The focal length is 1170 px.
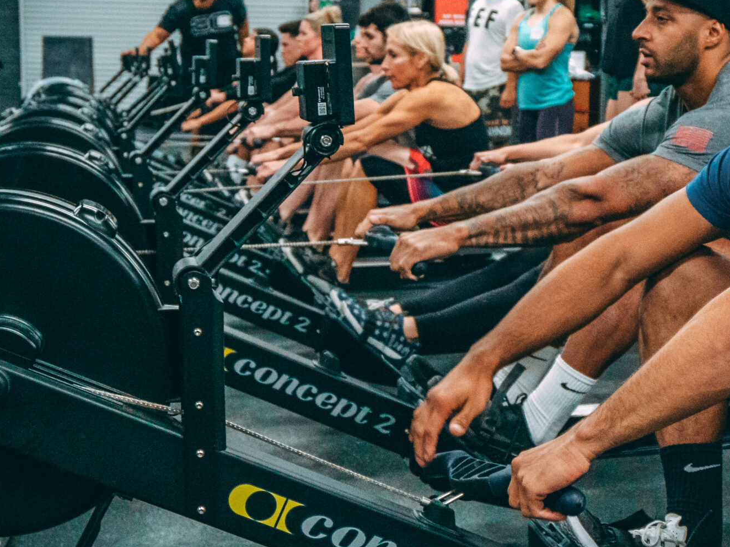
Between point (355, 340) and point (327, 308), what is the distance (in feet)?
0.54

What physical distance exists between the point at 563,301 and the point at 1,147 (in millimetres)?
1559

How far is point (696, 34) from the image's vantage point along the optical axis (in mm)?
2366

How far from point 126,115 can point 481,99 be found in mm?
2674

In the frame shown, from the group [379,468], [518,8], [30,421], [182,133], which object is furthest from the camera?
[182,133]

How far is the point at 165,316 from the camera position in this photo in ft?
5.95

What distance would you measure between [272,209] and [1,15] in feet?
38.4

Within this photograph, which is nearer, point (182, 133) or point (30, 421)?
point (30, 421)

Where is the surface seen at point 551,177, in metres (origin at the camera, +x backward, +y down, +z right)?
(-2.82, -0.23, 0.45)

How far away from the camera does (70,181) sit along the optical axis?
2.89 m

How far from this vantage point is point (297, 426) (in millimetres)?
3579

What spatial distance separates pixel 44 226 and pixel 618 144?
1.52 m

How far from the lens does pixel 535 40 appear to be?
234 inches

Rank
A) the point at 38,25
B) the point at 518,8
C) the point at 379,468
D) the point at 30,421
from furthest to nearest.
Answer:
the point at 38,25 > the point at 518,8 > the point at 379,468 > the point at 30,421

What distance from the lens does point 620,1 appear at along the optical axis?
5106mm

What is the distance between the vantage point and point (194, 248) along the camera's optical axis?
4044 mm

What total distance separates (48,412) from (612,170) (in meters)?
1.29

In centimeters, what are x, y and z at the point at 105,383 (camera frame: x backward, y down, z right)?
(-181, 17, -39)

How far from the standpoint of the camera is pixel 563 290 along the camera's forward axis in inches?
74.9

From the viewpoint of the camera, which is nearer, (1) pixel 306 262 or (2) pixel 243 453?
(2) pixel 243 453

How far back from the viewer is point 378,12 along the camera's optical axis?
574cm

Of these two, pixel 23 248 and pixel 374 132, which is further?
pixel 374 132

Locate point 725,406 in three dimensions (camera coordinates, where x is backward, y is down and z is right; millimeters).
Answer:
(-2008, 233, 633)
